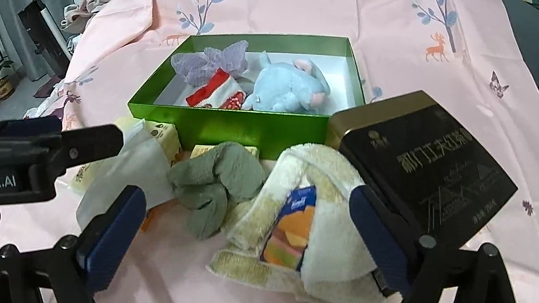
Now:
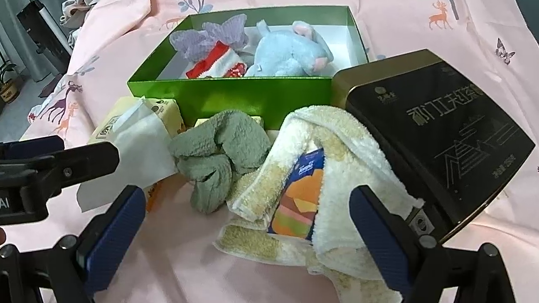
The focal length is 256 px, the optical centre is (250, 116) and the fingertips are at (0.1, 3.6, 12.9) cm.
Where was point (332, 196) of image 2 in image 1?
[322, 233]
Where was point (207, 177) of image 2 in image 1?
[204, 205]
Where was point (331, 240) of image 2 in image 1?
[318, 272]
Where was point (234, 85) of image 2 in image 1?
[232, 116]
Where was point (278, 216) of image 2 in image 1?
[269, 246]
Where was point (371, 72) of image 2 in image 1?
[366, 116]
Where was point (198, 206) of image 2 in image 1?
[193, 231]
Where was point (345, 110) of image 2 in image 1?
[339, 151]
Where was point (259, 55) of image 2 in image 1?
[259, 87]
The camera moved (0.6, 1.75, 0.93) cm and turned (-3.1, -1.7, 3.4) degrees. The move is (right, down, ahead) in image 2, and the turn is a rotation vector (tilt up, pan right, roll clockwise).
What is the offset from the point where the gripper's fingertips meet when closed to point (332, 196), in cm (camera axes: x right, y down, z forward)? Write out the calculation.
Match in image 1: (322, 233)
Lens distortion: too large to triangulate
Estimated depth ≈ 14.2 cm
Right of the camera ≈ 4.9 cm
Down from the camera ≈ 4.8 cm
Offset = (right, down, depth) - fingertips = (4.9, 4.8, 14.2) - (0.1, 3.6, 12.9) = (4.8, 1.2, 1.3) cm
Between the fingers? maybe
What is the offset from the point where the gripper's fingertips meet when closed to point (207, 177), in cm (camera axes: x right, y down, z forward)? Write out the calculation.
Match in image 1: (204, 205)
Lens distortion: too large to triangulate
Estimated depth ≈ 20.9 cm
Right of the camera = (x - centre x) × depth / focal length = (207 - 250) × 20.9 / 256 = -3.5 cm
Down from the camera = (y - centre y) × depth / focal length = (177 - 116) × 20.9 / 256 = 5.0 cm
Offset = (right, down, depth) - fingertips = (-3.5, 5.0, 20.9) - (0.1, 3.6, 12.9) = (-3.6, 1.4, 8.0) cm
Between the fingers? no
